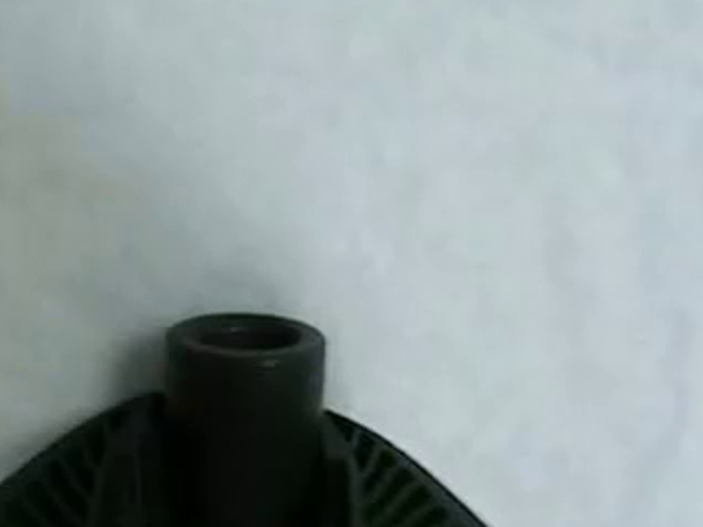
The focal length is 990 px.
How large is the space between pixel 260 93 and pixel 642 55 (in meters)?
0.048

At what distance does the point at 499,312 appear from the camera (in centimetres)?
13.1

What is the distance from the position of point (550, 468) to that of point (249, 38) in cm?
7.0

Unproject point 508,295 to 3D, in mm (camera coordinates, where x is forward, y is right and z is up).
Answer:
(131, 20, -4)

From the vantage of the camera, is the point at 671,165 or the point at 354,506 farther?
the point at 671,165

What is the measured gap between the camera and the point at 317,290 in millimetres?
128

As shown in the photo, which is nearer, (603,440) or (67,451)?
(67,451)

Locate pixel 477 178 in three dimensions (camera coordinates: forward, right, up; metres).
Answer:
(0.128, 0.016, 0.011)

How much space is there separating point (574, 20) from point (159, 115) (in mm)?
52

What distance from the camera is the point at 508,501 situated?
0.137 metres

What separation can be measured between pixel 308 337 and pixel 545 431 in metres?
0.038

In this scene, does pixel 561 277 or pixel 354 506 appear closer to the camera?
pixel 354 506

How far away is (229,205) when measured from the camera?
123 mm

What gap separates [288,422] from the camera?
0.116 m

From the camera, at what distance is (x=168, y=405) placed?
0.391 feet

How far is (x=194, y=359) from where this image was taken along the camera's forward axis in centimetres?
11.3

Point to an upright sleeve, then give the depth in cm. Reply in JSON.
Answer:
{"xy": [240, 468], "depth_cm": 11.5}

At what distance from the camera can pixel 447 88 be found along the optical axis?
125 mm
